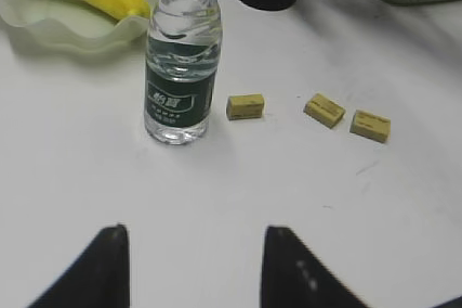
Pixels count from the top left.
Is the separation between the erasers @ (324, 108) and the tool tip below 20 cm? no
The bottle @ (183, 54): still ahead of the fingertips after they advance 23 cm in the direction they face? yes
